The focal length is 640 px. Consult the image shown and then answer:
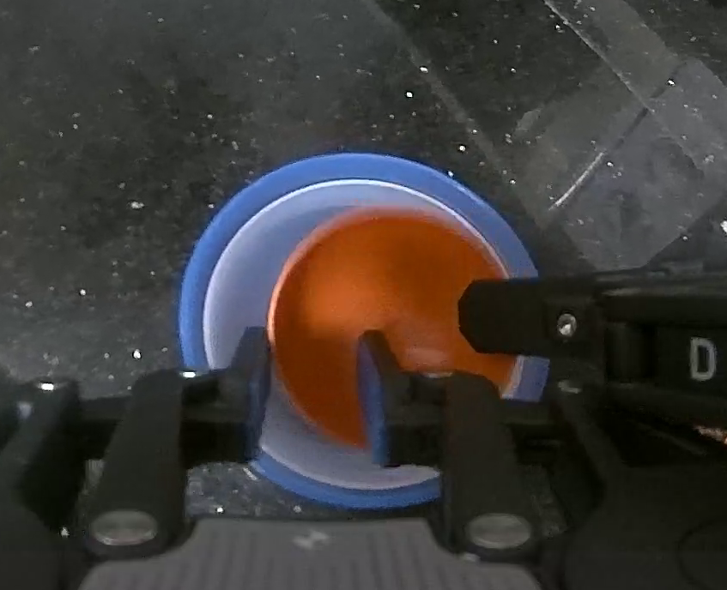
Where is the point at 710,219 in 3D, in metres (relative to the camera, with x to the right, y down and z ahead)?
(0.166, -0.030, 0.271)

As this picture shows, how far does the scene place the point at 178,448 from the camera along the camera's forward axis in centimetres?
8.0

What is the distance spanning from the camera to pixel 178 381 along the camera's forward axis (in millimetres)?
103

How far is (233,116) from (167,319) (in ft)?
0.286

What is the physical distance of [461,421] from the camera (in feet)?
0.296

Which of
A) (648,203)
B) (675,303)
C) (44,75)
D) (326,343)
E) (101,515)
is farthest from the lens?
(648,203)

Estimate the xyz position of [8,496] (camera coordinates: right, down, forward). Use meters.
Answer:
(-0.039, 0.025, 0.062)

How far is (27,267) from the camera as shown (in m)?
0.202

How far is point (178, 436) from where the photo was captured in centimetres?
8.3

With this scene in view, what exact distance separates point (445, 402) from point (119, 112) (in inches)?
7.56

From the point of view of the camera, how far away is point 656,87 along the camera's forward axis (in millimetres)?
299

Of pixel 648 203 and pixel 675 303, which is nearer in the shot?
pixel 675 303

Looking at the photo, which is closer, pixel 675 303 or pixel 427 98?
pixel 675 303

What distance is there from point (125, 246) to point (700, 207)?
252mm

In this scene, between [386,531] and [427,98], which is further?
[427,98]

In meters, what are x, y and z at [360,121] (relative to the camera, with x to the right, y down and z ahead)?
(-0.001, -0.070, 0.251)

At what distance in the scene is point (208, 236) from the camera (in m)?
0.166

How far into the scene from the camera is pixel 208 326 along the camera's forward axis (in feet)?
0.507

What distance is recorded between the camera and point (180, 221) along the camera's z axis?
220 mm

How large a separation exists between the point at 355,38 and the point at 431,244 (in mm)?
147

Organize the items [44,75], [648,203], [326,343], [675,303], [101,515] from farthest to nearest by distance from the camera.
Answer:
1. [648,203]
2. [44,75]
3. [326,343]
4. [675,303]
5. [101,515]

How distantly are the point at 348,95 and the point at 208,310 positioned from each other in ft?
0.442

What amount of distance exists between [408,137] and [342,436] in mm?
147
